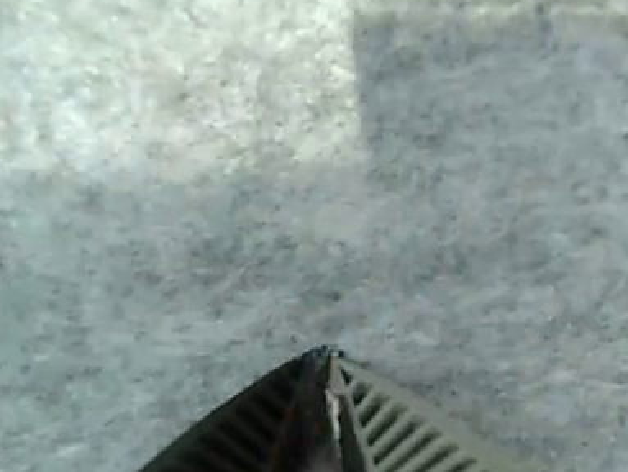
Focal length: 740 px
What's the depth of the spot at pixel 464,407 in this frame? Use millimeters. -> 117 mm
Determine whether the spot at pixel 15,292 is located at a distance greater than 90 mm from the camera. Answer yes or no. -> yes
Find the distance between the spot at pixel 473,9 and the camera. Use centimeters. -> 8.9 cm
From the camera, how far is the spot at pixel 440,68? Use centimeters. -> 9.3 cm
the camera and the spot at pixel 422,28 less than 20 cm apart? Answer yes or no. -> yes
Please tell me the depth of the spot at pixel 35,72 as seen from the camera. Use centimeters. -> 9.7 cm
